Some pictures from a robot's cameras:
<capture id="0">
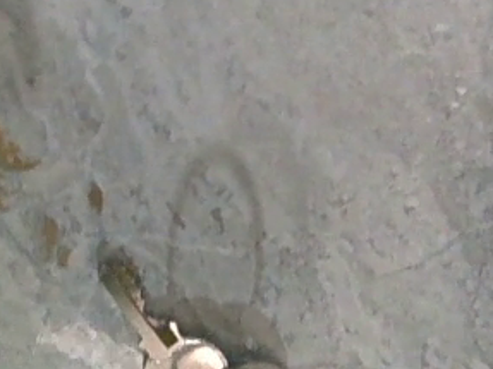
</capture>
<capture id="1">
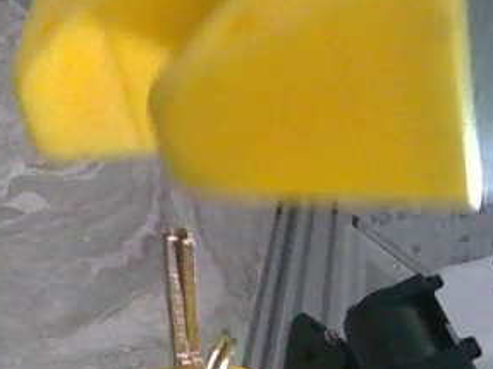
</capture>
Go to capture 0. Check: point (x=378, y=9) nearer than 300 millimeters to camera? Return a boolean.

True

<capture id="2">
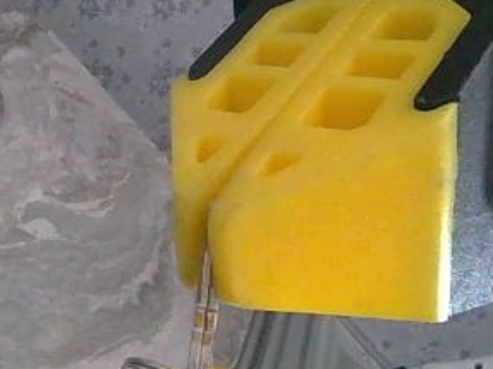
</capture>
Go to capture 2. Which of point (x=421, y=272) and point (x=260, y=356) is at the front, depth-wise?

point (x=421, y=272)

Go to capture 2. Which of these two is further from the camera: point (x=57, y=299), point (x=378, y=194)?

point (x=57, y=299)

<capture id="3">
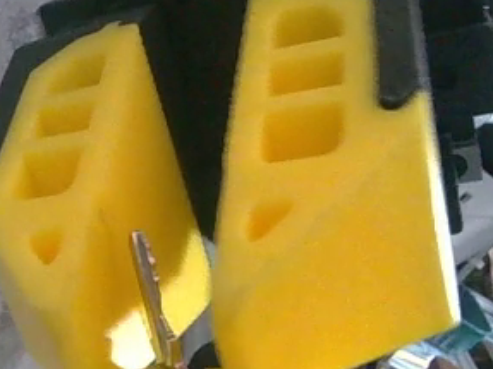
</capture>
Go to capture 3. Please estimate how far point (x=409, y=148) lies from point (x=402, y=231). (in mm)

10

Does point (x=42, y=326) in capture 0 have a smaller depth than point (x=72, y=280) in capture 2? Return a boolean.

True

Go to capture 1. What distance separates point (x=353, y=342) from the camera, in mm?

450

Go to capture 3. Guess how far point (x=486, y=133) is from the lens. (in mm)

448

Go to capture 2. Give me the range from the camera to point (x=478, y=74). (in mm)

99

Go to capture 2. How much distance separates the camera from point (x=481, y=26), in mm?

105

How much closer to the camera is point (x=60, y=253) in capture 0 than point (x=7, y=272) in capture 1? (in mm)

331

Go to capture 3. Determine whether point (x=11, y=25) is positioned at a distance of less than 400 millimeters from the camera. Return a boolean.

False

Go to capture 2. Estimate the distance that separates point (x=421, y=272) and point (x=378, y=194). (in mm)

15

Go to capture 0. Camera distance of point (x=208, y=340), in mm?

115

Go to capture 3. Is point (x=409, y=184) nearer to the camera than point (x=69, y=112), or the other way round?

point (x=409, y=184)

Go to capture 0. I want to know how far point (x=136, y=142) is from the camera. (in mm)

101

